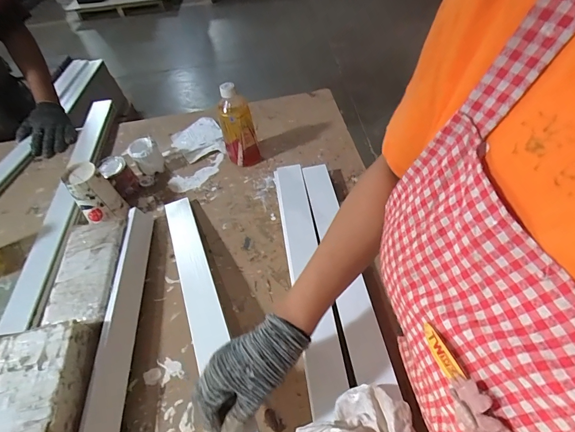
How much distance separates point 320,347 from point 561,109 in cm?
39.4

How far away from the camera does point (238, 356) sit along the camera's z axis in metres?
0.356

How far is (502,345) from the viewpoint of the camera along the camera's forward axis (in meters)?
0.174

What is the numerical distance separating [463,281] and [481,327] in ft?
0.092

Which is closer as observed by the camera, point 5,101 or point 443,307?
point 443,307

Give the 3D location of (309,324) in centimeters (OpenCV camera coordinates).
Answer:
(2.4, 11.8, 37.6)

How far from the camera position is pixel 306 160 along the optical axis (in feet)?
2.591

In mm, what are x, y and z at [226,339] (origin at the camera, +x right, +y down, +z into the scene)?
(-95, 193, 545)

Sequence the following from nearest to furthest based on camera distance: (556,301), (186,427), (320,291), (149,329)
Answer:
(556,301), (320,291), (186,427), (149,329)

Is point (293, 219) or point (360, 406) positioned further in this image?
point (293, 219)

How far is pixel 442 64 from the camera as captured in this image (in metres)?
0.262

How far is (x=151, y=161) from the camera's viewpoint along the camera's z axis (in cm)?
76.9

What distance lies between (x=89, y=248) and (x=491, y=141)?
2.074ft

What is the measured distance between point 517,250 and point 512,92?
8.5 centimetres

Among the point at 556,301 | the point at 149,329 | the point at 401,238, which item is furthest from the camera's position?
the point at 149,329

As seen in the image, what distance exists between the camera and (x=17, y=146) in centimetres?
91.3

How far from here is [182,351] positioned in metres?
0.539

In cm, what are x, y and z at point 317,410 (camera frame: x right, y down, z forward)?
(3.7, 24.0, 42.9)

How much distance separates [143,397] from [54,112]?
786 millimetres

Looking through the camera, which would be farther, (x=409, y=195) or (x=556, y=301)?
(x=409, y=195)

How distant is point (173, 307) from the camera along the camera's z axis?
58.6 cm

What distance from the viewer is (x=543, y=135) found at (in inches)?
6.79

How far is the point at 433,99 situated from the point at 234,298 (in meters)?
0.438
